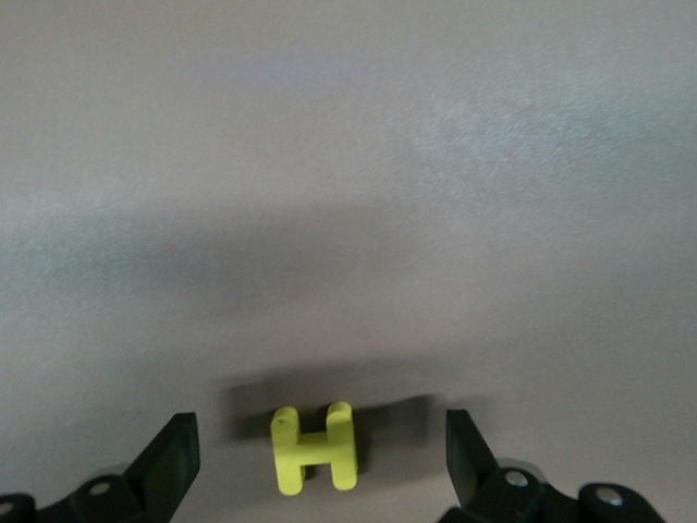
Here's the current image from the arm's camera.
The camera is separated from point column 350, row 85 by 14.5 centimetres.
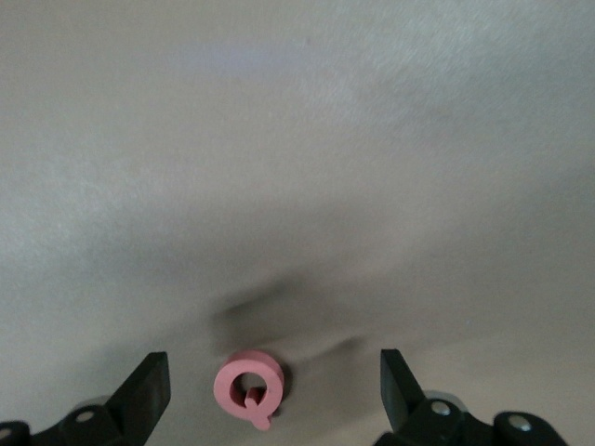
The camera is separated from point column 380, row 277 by 16.6 centimetres.
